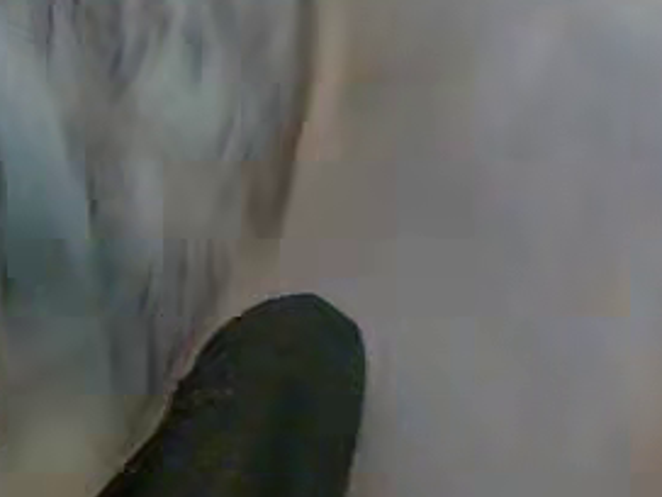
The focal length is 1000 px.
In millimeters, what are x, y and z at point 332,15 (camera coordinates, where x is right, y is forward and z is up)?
(1, 284, 65)

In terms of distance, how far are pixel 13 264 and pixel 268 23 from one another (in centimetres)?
13.4

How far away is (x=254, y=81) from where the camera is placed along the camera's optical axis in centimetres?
21.8

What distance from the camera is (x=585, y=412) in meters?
0.117

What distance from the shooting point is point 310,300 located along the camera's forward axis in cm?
9.7

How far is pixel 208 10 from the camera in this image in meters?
0.203

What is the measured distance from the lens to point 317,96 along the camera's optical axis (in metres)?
0.250

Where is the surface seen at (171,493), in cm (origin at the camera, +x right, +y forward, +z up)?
(-1.1, 7.0, -1.7)

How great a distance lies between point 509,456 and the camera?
11.3cm

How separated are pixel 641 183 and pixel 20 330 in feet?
0.333

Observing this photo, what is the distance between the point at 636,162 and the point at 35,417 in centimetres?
10.8

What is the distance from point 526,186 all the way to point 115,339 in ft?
0.256

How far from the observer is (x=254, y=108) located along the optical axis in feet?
0.702

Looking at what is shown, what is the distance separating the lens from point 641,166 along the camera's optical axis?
0.171m

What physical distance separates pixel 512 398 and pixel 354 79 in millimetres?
141

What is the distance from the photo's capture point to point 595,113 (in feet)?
0.630

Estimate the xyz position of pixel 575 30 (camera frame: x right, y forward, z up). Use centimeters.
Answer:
(5.7, 22.7, 5.0)
